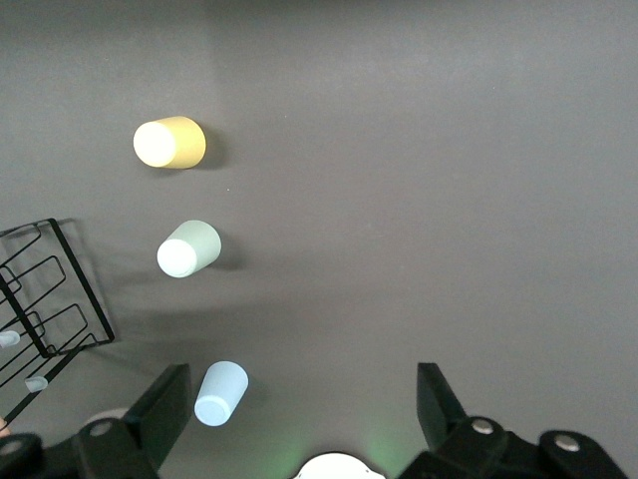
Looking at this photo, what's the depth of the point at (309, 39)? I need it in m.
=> 0.529 metres
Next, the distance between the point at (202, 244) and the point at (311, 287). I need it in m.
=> 0.185 metres
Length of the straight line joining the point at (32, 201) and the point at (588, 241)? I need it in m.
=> 0.877 metres
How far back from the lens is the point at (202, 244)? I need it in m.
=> 0.559 metres
